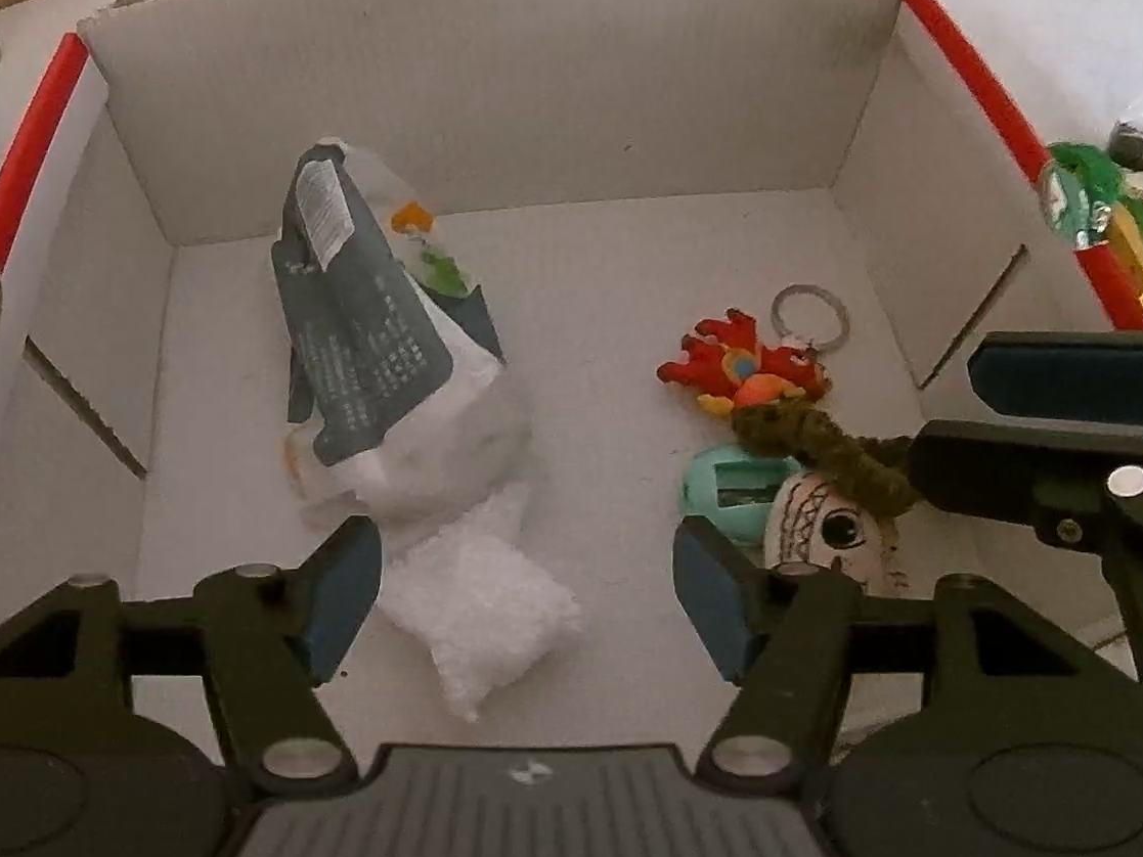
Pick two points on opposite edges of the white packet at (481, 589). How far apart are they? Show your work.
Physical span: about 4.5 cm
Opposite edges: (440, 528), (534, 665)
Span in the image = sqrt((534 - 440)^2 + (665 - 528)^2) = 166 px
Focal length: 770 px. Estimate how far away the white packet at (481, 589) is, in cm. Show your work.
Depth = focal length * physical span / span in the image = 770 * 4.5 / 166 = 20.9 cm
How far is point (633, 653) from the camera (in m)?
0.200
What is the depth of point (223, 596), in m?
0.092
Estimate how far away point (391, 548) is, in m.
0.201
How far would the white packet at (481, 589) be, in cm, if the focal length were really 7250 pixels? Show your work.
Depth = focal length * physical span / span in the image = 7250 * 4.5 / 166 = 196.5 cm
